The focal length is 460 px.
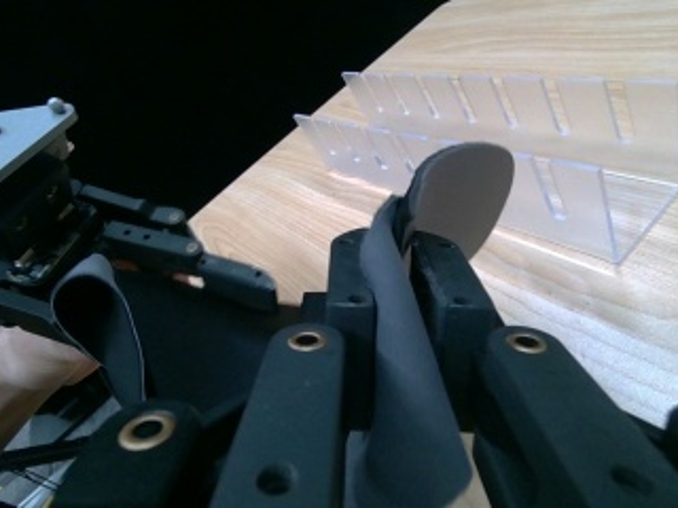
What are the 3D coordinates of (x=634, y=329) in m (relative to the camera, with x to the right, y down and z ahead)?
(0.139, 0.035, 0.211)

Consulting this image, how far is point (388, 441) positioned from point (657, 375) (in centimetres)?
17.9

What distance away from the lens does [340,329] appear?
0.083 m

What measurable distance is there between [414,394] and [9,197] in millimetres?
188

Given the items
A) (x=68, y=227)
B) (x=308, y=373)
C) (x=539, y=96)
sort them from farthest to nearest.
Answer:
(x=539, y=96) → (x=68, y=227) → (x=308, y=373)

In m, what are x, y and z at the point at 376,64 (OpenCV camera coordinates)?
(0.048, -0.245, 0.593)

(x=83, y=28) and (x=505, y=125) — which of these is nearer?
(x=505, y=125)

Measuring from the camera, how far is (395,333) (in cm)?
8.1

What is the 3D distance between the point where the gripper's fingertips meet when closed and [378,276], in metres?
0.021

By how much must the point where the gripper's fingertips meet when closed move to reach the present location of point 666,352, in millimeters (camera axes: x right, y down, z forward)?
(133, 37, 86)

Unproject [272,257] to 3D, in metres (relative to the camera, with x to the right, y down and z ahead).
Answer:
(-0.058, 0.003, 0.407)

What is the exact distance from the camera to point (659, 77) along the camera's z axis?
1.040 ft

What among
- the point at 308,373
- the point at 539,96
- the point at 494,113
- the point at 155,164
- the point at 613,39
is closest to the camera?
the point at 308,373

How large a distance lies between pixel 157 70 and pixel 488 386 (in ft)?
3.137

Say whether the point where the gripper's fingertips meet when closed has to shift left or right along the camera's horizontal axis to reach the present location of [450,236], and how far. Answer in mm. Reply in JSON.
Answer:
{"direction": "right", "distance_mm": 23}

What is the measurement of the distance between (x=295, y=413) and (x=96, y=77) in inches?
37.45

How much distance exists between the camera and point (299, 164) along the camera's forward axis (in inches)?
19.80

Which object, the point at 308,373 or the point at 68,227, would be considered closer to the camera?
the point at 308,373

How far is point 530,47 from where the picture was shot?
1.417 ft

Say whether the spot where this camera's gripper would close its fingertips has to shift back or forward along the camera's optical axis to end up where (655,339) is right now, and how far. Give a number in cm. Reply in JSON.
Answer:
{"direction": "forward", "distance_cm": 9.2}

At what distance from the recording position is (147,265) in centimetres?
20.1

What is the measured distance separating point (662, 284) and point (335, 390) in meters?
0.221

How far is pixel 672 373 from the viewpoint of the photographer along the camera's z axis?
0.629ft

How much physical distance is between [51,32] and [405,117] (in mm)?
703

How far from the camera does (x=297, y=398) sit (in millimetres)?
62

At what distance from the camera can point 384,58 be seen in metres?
0.594

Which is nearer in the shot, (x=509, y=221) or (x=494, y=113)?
(x=509, y=221)
